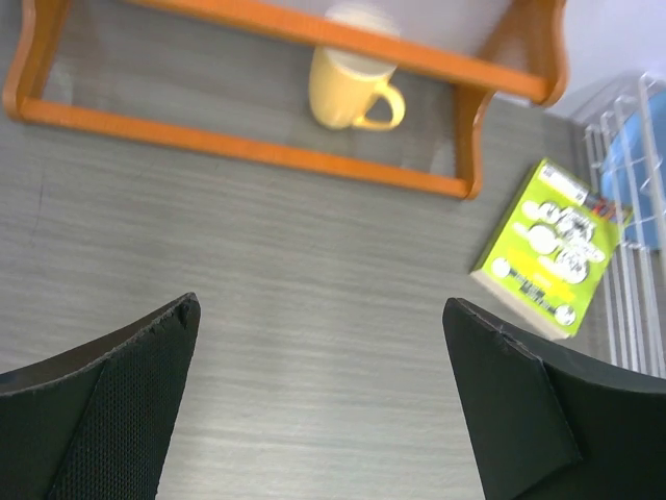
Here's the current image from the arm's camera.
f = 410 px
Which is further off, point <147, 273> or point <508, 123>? That's point <508, 123>.
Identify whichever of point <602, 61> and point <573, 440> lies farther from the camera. That's point <602, 61>.
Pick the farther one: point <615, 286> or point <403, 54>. Point <615, 286> is the farther one.
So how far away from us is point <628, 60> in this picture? It's 19.5 in away.
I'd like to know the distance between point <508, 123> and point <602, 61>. The distance is about 4.9 in.
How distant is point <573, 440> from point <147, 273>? About 15.2 in apart.
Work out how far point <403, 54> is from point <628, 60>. About 13.7 in apart.
